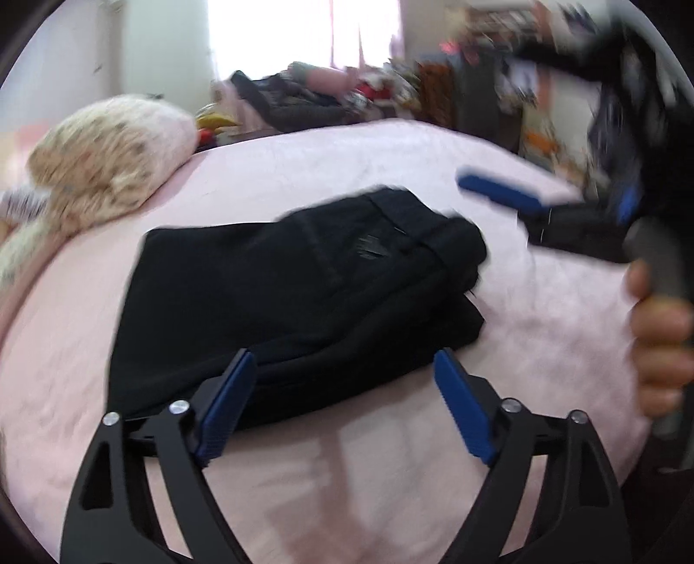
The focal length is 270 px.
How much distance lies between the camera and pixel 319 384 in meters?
0.154

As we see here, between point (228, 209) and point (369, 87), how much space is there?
6.511 feet

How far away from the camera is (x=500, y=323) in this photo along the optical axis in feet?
0.698

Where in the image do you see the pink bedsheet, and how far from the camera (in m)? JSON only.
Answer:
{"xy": [347, 165], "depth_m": 0.608}

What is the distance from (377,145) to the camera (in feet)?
2.509

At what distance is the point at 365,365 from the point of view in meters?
0.165

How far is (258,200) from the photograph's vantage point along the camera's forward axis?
0.471m

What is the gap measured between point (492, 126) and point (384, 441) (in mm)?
2217

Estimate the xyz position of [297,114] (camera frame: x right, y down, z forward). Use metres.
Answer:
(-0.293, -1.021, 1.357)

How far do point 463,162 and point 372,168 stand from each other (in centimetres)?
26.9

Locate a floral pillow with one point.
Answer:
(109, 161)

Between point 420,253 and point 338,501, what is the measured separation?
0.573 feet

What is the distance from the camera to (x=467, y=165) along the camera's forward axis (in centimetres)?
60.5

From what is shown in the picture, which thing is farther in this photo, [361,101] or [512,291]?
[361,101]

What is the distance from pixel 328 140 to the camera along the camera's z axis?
0.860m

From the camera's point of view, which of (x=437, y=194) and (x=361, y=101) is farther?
(x=361, y=101)

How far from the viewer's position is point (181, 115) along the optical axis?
751mm

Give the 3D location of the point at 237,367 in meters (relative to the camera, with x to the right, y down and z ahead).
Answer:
(-0.044, 0.034, 0.098)

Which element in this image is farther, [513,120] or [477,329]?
[513,120]
